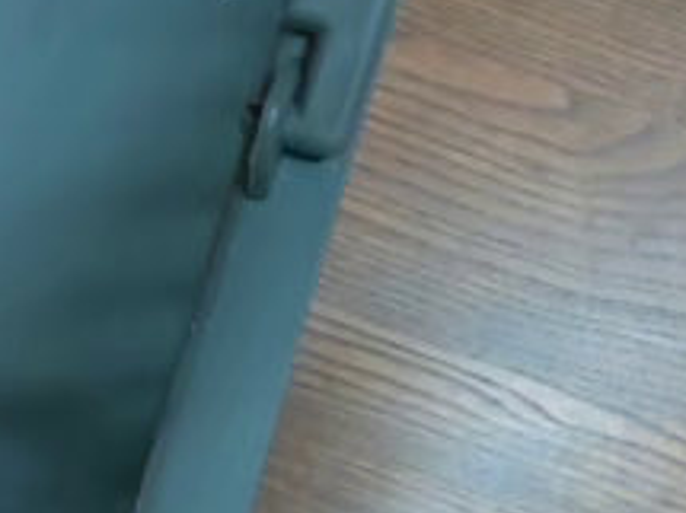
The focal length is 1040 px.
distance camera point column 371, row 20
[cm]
Looks like 16 cm.
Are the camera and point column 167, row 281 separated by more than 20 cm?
yes
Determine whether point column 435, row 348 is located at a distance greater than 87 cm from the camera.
no
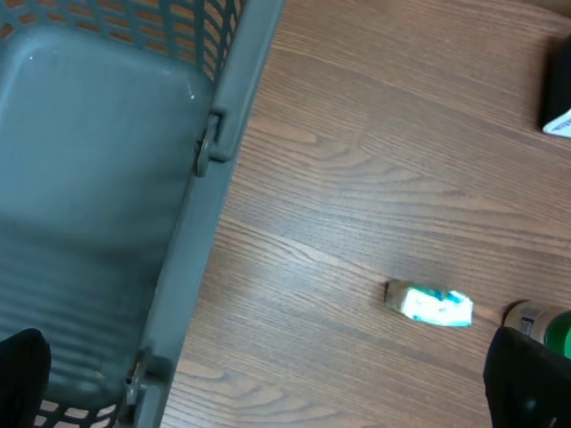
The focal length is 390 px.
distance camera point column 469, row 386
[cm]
Looks like 46 cm.
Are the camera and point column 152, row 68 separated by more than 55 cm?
no
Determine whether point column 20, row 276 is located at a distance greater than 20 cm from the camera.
yes
